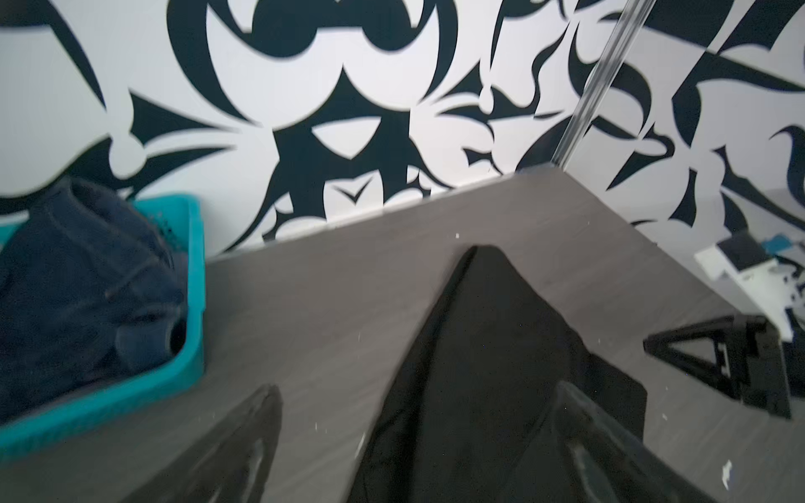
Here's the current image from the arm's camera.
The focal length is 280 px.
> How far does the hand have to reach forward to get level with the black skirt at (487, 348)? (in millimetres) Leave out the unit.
243
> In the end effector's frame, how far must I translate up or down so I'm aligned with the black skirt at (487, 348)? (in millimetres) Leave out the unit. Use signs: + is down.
233
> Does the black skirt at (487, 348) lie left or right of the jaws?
right
